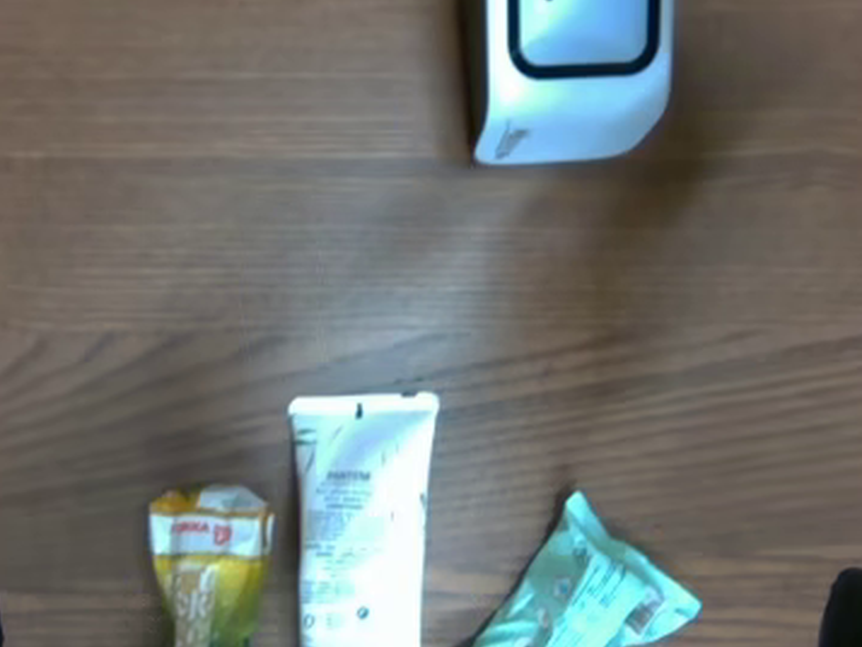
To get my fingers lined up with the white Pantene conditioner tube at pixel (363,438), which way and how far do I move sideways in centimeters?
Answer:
Just about 1.6 cm left.
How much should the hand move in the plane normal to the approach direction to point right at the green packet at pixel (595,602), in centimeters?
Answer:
It's 9.5 cm right and 20.8 cm down in the gripper's frame.
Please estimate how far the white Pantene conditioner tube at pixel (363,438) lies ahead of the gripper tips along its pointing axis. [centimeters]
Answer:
24.3 cm more.
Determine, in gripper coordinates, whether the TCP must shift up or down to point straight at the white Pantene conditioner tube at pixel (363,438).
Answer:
Shift down.
